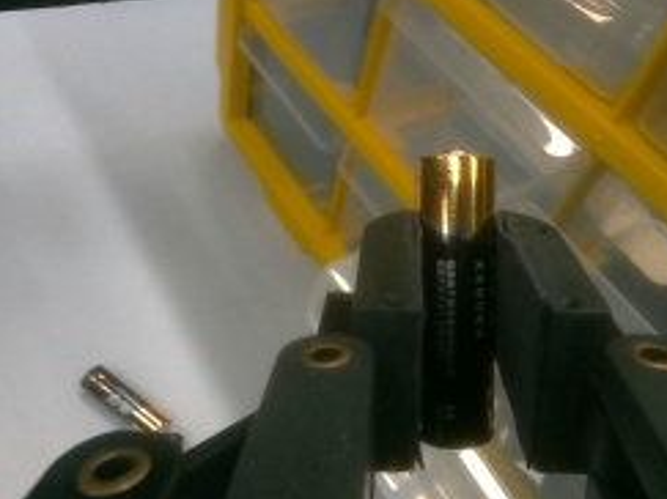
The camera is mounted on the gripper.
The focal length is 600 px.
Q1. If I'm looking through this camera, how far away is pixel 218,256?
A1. 38.8 centimeters

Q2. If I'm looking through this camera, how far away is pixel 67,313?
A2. 34.8 centimeters

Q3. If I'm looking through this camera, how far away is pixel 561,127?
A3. 20.0 centimeters

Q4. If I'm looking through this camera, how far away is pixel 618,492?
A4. 6.6 centimeters

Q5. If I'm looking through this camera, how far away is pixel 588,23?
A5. 18.7 centimeters

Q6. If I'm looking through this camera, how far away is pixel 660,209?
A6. 17.4 centimeters

